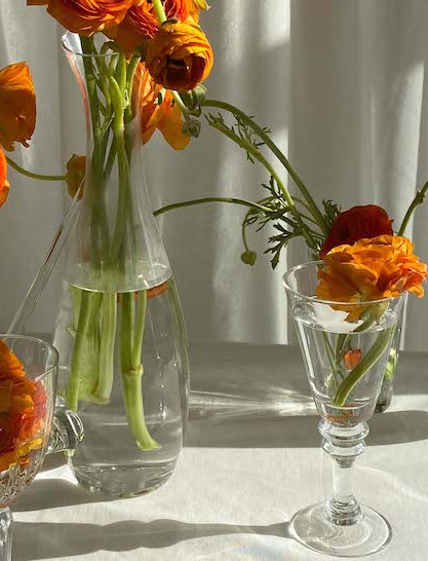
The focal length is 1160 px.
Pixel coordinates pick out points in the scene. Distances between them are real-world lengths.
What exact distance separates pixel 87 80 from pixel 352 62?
620mm

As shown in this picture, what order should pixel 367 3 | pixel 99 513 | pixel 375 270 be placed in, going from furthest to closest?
pixel 367 3, pixel 99 513, pixel 375 270

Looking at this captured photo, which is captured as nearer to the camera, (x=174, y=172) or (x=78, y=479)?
(x=78, y=479)

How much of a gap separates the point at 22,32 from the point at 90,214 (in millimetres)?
703

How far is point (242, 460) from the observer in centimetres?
114

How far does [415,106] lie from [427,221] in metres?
0.16

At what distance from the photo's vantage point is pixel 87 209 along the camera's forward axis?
1016 mm

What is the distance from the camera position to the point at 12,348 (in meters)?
0.84

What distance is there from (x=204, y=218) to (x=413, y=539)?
2.48ft

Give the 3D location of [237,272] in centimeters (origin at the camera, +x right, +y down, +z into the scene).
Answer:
(3, -1, 166)

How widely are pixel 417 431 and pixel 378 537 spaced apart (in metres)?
0.24

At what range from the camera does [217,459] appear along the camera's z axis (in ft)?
3.74

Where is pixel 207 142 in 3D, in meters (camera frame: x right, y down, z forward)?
(-0.01, -0.18, 1.61)

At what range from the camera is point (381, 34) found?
1561mm

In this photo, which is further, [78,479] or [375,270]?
[78,479]

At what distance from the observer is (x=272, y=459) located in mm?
1143

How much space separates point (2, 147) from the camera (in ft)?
3.48

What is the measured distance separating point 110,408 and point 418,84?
0.74 meters

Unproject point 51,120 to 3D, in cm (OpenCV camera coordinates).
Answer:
(-23, -22, 168)

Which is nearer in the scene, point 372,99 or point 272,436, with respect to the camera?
point 272,436

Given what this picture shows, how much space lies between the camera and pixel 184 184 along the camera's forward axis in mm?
1633

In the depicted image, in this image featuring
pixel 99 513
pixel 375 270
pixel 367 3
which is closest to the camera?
pixel 375 270

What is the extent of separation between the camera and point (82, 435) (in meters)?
0.97
